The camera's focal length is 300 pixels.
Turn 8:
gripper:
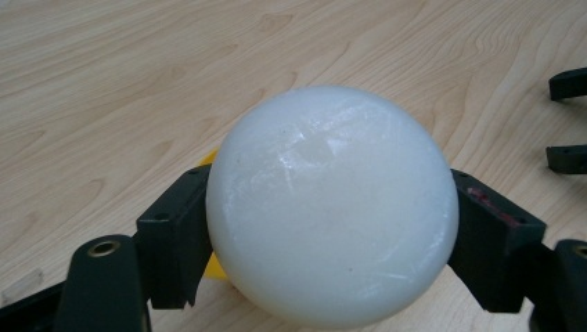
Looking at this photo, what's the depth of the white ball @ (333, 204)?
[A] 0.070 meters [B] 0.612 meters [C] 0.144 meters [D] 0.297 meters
A
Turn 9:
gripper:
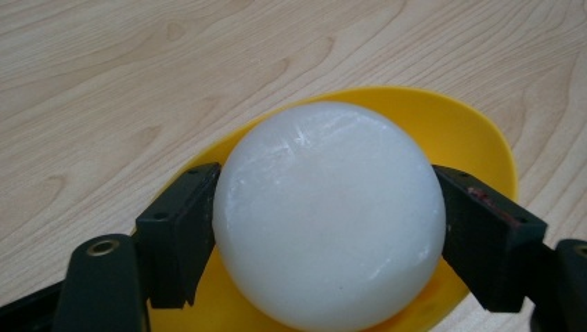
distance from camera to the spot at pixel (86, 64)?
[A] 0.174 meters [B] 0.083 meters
A
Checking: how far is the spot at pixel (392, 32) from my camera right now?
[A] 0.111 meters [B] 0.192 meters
B
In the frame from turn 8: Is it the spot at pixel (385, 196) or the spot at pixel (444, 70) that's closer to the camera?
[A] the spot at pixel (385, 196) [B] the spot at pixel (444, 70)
A
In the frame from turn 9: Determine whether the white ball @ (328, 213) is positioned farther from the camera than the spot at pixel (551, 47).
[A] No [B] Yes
A
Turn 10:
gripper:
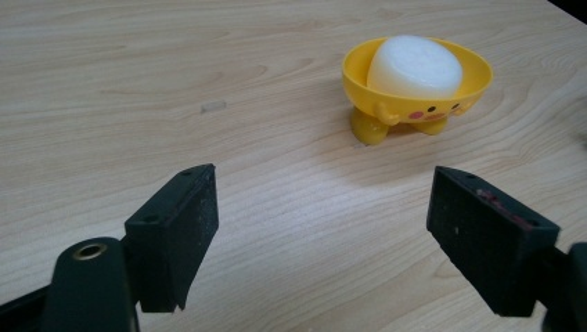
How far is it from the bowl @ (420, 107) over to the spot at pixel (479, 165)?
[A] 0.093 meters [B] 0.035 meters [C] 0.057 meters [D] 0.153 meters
A
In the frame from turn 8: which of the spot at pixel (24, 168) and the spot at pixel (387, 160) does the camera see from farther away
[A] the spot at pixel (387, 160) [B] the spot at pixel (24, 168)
B
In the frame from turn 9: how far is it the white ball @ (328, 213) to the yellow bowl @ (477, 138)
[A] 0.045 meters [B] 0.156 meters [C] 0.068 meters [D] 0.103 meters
C
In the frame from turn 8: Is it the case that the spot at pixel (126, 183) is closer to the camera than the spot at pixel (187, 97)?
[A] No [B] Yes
B
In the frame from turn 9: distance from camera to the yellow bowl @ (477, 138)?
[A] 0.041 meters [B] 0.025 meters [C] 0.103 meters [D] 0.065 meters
C
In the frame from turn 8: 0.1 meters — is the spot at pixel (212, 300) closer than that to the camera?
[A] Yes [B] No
B
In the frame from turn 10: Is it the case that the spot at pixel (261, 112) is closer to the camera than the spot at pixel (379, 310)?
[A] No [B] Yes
A
